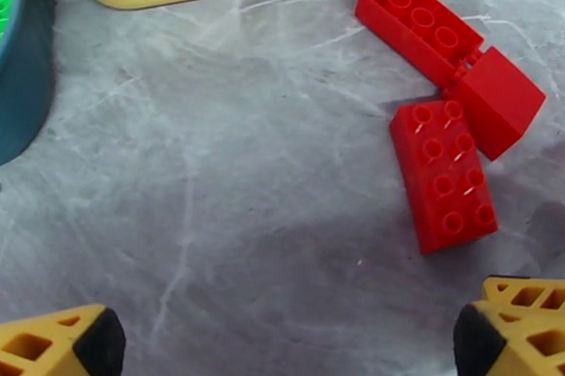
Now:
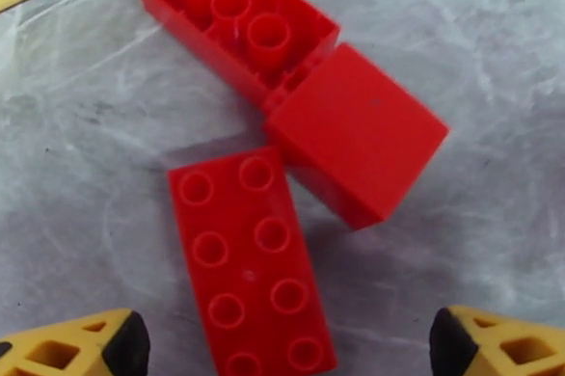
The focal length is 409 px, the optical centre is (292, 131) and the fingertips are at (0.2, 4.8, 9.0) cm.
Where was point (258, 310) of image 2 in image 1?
[459, 186]
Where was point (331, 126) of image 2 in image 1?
[494, 86]
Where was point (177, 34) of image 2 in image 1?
[382, 32]
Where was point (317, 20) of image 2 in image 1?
[472, 34]
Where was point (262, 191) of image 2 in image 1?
[458, 119]
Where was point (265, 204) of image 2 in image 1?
[460, 127]
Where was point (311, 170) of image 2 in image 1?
[479, 114]
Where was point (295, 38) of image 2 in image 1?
[460, 42]
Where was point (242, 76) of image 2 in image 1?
[436, 59]
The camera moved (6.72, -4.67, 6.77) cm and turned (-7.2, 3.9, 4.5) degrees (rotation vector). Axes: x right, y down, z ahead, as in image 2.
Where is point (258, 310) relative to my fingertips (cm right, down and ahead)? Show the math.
Same point in image 1: (459, 186)
Lens distortion: small
Without the rotation = (459, 186) rotated by (7.2, -3.9, -4.5) degrees = (428, 122)
Shift in y = 122 - 310 = -188 px
Pixels from centre = 122 - 131 = -9 px
Depth = (focal length * move down - pixels from centre * move ahead) / shift = (409 * (-4.67) - (-9) * 6.77) / (-188) = (-1910.03 - (-60.93)) / (-188) = -1849.1 / (-188) = 9.8 cm
Right of the camera ~ -0.9 cm
Down from the camera ~ 4.6 cm
Offset = (right, down, depth) - fingertips = (-0.9, 4.6, 9.8) - (0.2, 4.8, 9.0) = (-1.1, -0.2, 0.8) cm
Is that point where the fingertips would close? maybe
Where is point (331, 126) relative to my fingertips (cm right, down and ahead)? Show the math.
Same point in image 1: (494, 86)
Lens distortion: too large to triangulate
Estimated depth ~ 10.1 cm
Right of the camera = (x - centre x) * depth / focal length = (331 - 292) * 10.1 / 409 = 1.0 cm
Down from the camera = (y - centre y) * depth / focal length = (126 - 131) * 10.1 / 409 = -0.1 cm
Offset = (right, down, depth) - fingertips = (1.0, -0.1, 10.1) - (0.2, 4.8, 9.0) = (0.8, -4.9, 1.1) cm
Is that point where the fingertips would close? no
